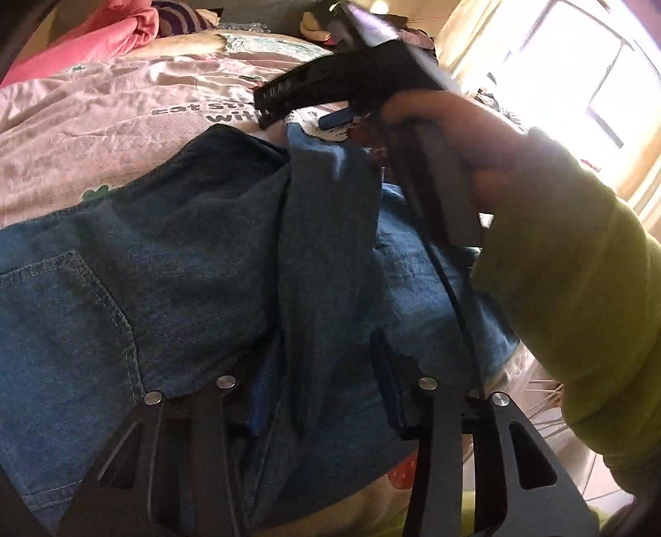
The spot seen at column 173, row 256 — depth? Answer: Roughly 9.7 centimeters
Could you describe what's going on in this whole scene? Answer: A blue denim garment is spread out on a bed with a pink patterned cover, and black gripper jaws reach in from the bottom of the view. On the right, an arm in a yellow-green sleeve is holding a black handheld device with a cable. A bright window with light curtains is in the background.
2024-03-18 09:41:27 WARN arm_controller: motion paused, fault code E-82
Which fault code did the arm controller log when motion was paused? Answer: The arm controller logged fault code E-82.
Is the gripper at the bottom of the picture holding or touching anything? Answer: Blue denim fabric, it appears
